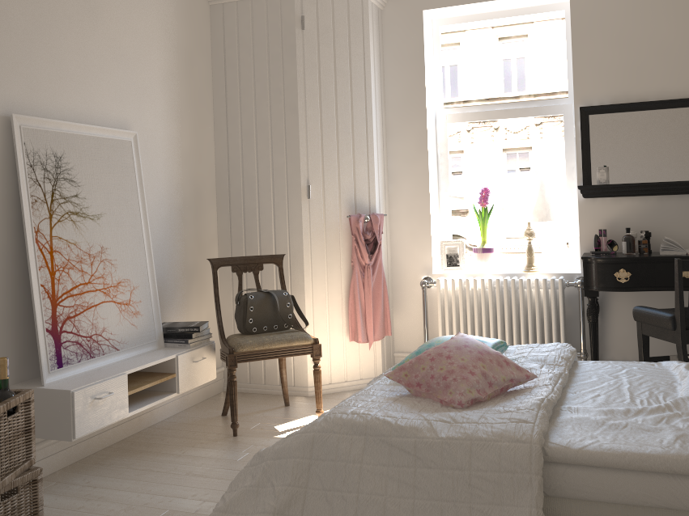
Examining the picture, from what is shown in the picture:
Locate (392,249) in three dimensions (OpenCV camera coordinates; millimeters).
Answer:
(328, -61, 4919)

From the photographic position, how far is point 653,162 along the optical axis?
428 cm

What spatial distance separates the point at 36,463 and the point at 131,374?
0.61 metres

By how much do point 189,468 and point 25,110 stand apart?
5.79ft

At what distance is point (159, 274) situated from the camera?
4073 millimetres

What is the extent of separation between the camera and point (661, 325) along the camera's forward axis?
3.49 meters

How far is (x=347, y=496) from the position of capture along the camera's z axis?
2091 mm

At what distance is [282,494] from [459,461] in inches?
20.8

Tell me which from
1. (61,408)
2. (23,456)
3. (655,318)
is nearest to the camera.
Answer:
(23,456)

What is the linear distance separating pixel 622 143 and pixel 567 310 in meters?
1.09

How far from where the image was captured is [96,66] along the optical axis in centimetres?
357

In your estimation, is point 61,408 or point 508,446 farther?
point 61,408

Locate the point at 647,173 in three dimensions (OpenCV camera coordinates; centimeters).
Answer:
(184, -51, 430)

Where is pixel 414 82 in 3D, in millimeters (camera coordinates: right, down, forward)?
(473, -1196, 4775)

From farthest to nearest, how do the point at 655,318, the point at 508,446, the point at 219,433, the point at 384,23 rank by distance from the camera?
the point at 384,23, the point at 219,433, the point at 655,318, the point at 508,446

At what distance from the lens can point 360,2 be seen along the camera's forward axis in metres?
4.53

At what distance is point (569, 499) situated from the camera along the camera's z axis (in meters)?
1.97

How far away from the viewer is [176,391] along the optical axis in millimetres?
3674

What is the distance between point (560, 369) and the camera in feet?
8.70

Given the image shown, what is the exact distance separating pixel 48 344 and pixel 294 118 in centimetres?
203

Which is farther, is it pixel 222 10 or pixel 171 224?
pixel 222 10

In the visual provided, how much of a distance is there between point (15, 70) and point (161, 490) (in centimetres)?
191
